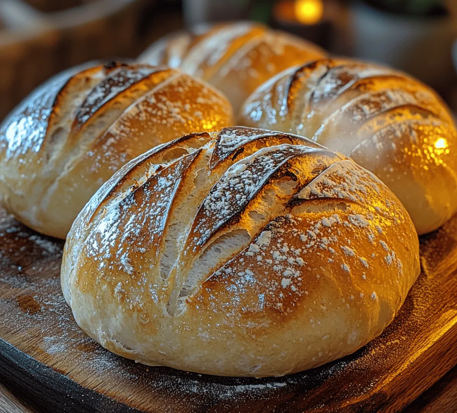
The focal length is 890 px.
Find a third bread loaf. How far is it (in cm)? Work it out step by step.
Position in the image: (232, 56)
Endpoints: (139, 57), (324, 54)
Size in pixels = √((324 − 139)² + (57 − 54)²) = 185 px
Physical size ≈ 16.0 cm
Distance = focal length × physical size / size in pixels = 890 × 16.0 / 185 = 77.0 cm
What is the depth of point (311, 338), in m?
0.468
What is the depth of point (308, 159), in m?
0.507
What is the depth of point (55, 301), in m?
0.536
